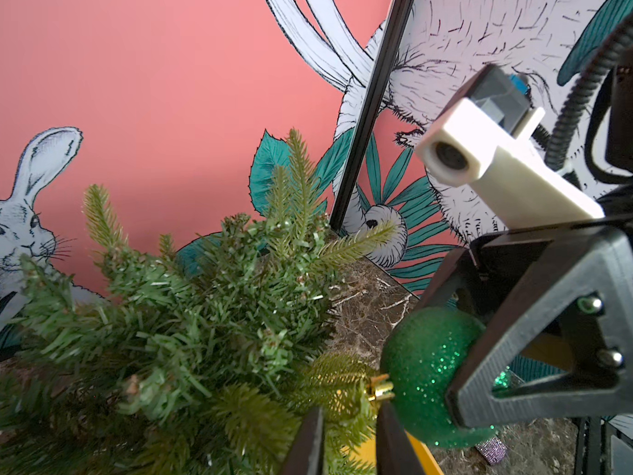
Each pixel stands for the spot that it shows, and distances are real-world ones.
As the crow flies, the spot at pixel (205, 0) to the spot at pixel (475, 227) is 63 cm.
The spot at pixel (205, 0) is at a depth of 46 cm.
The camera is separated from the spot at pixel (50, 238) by 47 cm.
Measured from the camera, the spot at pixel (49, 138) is 42 cm away.
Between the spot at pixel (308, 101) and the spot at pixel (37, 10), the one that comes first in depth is the spot at pixel (37, 10).
